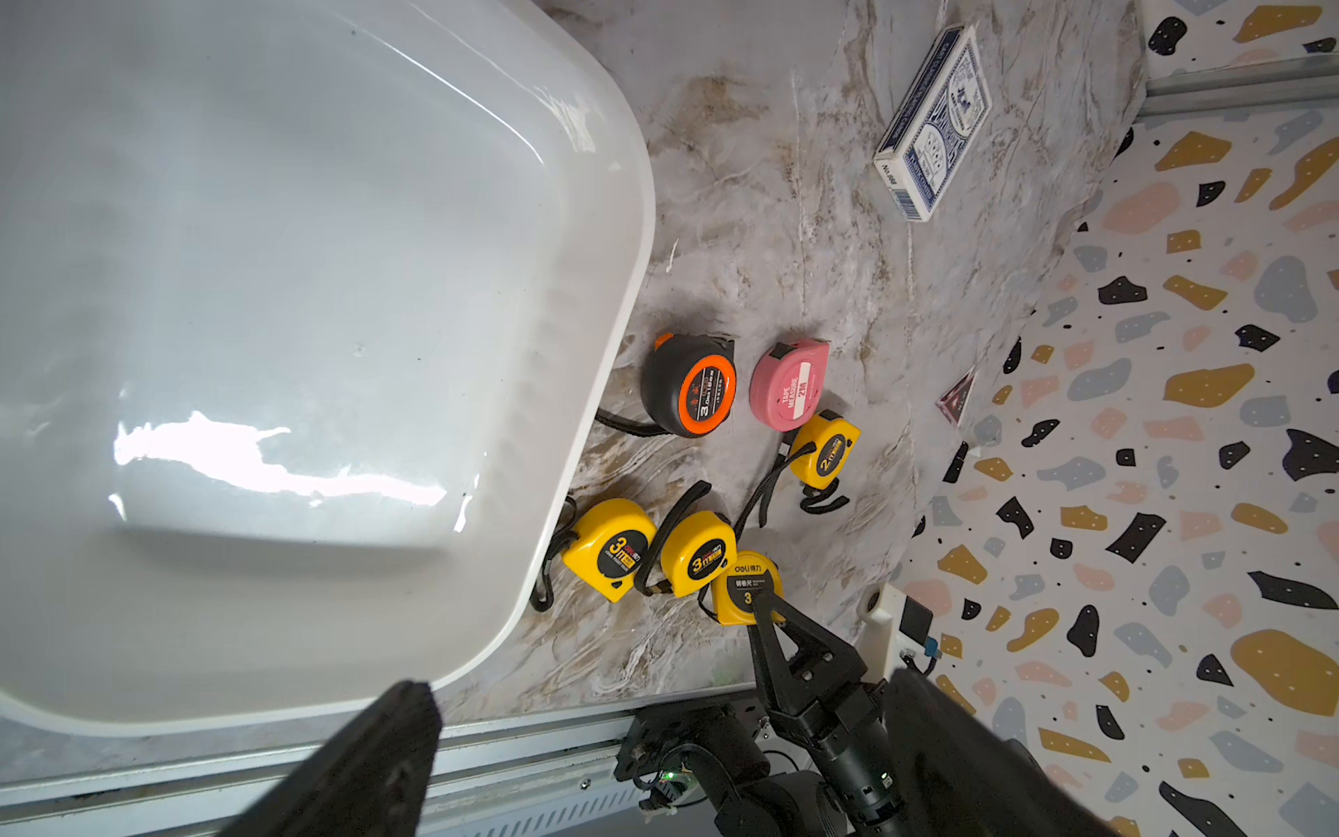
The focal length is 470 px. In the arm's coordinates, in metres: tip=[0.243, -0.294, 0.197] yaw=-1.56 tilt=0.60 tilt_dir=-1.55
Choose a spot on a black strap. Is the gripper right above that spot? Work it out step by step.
Black strap: at (699, 489)
Where the gripper would land: (455, 402)
Offset right in the image ≈ 0.137 m
Offset up in the image ≈ -0.085 m
Image right, in the arm's axes = (cos(yaw), sin(yaw)) = (cos(-1.56), sin(-1.56)) = (0.011, -1.000)
Image up, in the arm's axes = (-sin(yaw), cos(yaw)) = (1.000, 0.011)
Move = offset right × image right + offset up × image up = 0.137 × (0.011, -1.000) + (-0.085) × (1.000, 0.011) = (-0.083, -0.138) m
New position = tip + move = (0.243, -0.294) + (-0.083, -0.138) = (0.160, -0.432) m
Distance to move = √((-0.083)² + (-0.138)²) = 0.161 m
Lined up (within 0.02 m)? 0.161 ≥ 0.02, so no
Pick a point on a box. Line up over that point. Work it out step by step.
Box: at (941, 114)
Where the gripper would land: (455, 402)
Offset right in the image ≈ 0.330 m
Offset up in the image ≈ 0.127 m
Image right, in the arm's axes = (cos(yaw), sin(yaw)) = (cos(-1.56), sin(-1.56)) = (0.011, -1.000)
Image up, in the arm's axes = (-sin(yaw), cos(yaw)) = (1.000, 0.011)
Move = offset right × image right + offset up × image up = 0.330 × (0.011, -1.000) + 0.127 × (1.000, 0.011) = (0.131, -0.329) m
New position = tip + move = (0.243, -0.294) + (0.131, -0.329) = (0.374, -0.623) m
Distance to move = √(0.131² + (-0.329)²) = 0.354 m
Lined up before moving (within 0.02 m)? 0.354 ≥ 0.02, so no
